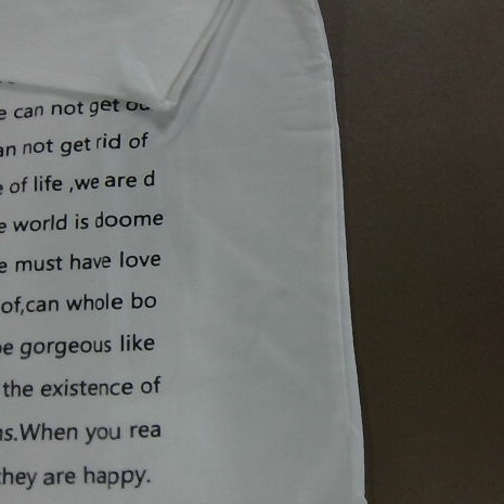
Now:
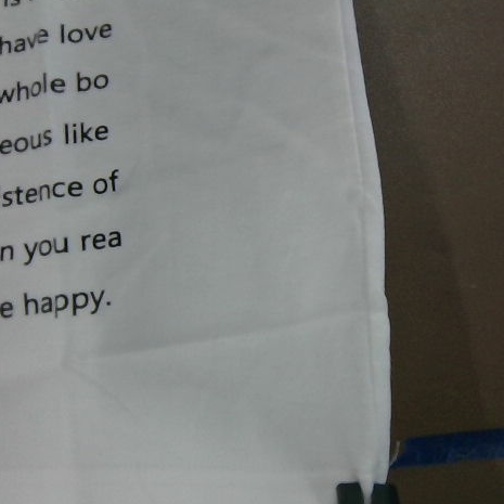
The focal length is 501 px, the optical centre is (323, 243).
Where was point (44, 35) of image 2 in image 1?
[108, 261]
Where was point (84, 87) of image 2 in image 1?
[137, 305]
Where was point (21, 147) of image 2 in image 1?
[85, 349]
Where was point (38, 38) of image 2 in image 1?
[102, 263]
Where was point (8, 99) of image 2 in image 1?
[76, 307]
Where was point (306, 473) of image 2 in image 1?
out of view
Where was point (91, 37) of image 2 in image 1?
[144, 264]
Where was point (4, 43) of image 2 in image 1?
[74, 260]
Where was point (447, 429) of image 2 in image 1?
out of view
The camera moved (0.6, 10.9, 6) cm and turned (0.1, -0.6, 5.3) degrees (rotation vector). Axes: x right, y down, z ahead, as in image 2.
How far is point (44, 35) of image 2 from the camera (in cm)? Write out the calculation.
Same point in image 1: (108, 261)
Lens distortion: small
Without the rotation = (108, 261) rotated by (-0.1, 0.6, -5.3) degrees = (117, 281)
Shift in y = 281 - 35 = 246 px
Pixels from centre = 281 - 243 = 38 px
Depth = (focal length · move down - pixels from centre · move ahead) / shift = (501 · 10.9 - 38 · 6) / 246 = (5460.9 - 228) / 246 = 5232.9 / 246 = 21.3 cm
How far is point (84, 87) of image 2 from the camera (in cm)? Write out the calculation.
Same point in image 1: (137, 305)
Lens distortion: small
Without the rotation = (137, 305) rotated by (-0.1, 0.6, -5.3) degrees = (149, 322)
Shift in y = 322 - 87 = 235 px
Pixels from centre = 322 - 243 = 79 px
Depth = (focal length · move down - pixels from centre · move ahead) / shift = (501 · 10.9 - 79 · 6) / 235 = (5460.9 - 474) / 235 = 4986.9 / 235 = 21.2 cm
